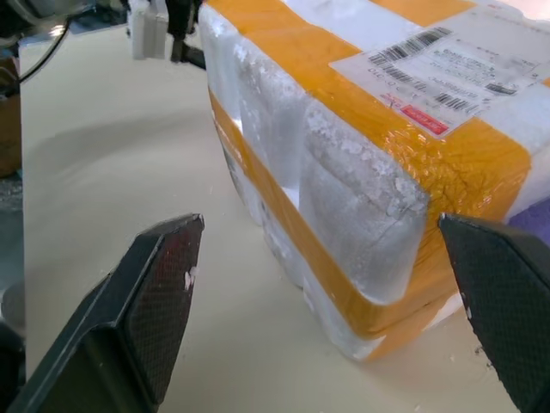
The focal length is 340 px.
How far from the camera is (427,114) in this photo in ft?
0.383

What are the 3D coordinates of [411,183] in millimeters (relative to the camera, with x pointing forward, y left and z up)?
(101, -42, 7)

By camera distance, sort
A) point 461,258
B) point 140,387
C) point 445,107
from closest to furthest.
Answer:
point 140,387 < point 461,258 < point 445,107

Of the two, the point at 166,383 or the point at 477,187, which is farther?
the point at 477,187

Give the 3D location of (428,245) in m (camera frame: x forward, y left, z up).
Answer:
(0.114, -0.053, -0.013)

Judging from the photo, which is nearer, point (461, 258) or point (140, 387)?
point (140, 387)

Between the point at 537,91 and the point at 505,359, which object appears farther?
the point at 537,91

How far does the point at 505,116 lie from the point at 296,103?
0.074 m

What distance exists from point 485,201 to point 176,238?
0.094 m

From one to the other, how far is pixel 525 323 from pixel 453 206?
0.043 metres

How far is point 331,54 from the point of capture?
0.148 m

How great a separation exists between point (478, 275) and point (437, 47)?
4.41 inches

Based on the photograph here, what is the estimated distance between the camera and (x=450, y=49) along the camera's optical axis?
14.7 cm

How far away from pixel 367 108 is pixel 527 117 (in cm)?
5.5

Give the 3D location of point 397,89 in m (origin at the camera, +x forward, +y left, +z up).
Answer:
(0.128, -0.048, 0.044)

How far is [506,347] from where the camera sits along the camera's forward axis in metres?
0.071

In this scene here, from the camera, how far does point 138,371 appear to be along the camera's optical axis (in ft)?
0.205

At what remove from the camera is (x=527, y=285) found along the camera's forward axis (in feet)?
0.216

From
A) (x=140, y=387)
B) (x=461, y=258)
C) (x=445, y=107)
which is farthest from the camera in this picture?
(x=445, y=107)

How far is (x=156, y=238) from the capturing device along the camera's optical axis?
0.248 ft

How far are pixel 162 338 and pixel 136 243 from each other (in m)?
0.021

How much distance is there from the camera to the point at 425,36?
0.155 metres

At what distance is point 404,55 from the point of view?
0.475 ft
